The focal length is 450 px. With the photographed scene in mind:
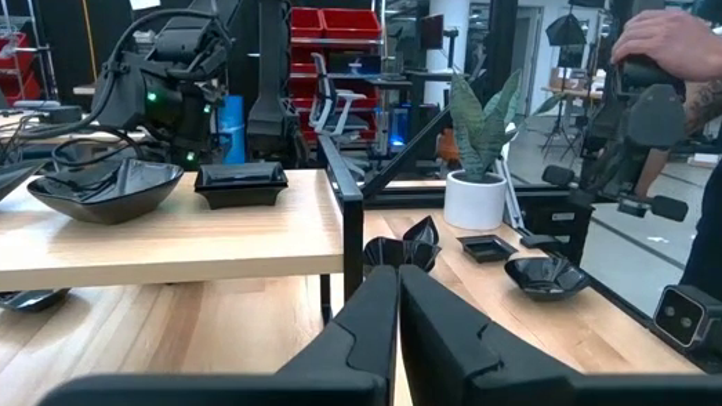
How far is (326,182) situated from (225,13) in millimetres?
309

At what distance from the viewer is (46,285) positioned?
22.2 cm

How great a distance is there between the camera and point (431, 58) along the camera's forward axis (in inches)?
167.77

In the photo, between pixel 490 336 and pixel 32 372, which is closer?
pixel 490 336

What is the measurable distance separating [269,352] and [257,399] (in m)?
0.396

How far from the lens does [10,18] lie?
399.9 cm

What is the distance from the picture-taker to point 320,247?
25.2cm

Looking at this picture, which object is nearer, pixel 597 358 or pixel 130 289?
pixel 597 358

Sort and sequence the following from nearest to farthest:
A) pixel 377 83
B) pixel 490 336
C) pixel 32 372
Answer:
pixel 490 336 < pixel 32 372 < pixel 377 83

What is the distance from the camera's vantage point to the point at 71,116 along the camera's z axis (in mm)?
1912

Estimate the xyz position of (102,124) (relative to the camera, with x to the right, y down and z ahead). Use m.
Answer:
(-0.254, -0.077, 0.437)

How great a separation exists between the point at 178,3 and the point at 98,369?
4.844m

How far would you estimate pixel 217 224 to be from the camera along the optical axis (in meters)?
0.281

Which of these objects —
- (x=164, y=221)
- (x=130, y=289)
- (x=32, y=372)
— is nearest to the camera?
(x=164, y=221)

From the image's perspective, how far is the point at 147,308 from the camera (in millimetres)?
466

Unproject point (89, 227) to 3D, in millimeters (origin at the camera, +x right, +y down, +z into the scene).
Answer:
(-166, 15, 269)

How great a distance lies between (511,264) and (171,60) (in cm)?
45.4

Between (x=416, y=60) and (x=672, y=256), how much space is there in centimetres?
280.9

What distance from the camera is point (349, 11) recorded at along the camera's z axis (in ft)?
14.921

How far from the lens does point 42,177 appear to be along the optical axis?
281 mm

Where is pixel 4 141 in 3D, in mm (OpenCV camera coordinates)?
(-1405, -242, 1740)

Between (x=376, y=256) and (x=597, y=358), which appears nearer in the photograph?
(x=597, y=358)

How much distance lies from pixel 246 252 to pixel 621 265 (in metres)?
2.784
